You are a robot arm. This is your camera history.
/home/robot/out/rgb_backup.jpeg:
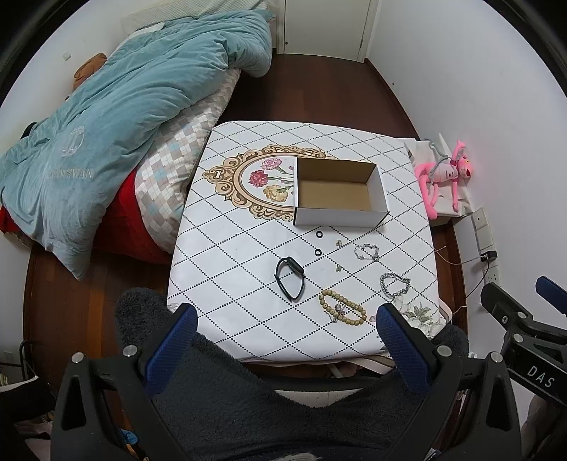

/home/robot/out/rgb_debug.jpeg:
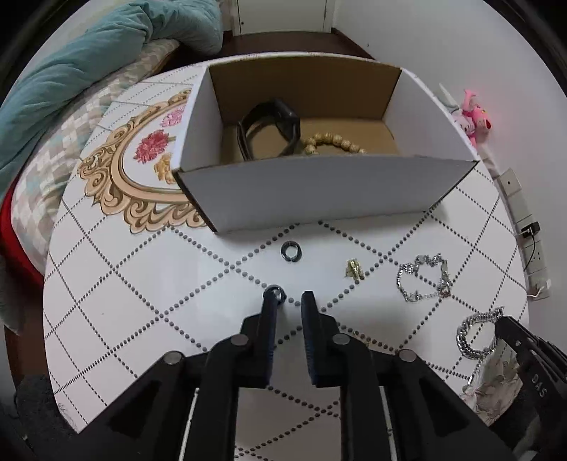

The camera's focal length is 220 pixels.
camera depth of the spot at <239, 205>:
12.0 centimeters
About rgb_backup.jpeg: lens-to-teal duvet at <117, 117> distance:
33.6 centimeters
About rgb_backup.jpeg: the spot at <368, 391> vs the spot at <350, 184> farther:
the spot at <350, 184>
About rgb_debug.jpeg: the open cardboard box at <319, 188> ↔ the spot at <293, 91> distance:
11.7 centimeters
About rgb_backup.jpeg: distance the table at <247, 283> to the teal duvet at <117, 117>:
50.0 centimeters
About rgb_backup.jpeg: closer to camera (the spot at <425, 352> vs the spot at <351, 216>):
the spot at <425, 352>
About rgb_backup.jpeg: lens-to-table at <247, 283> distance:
39.2 centimeters
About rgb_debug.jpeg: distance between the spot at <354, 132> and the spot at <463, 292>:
17.9 centimeters
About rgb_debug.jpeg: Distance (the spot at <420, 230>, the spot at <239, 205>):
14.2 centimeters
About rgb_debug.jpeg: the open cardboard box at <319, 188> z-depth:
11.3 centimeters
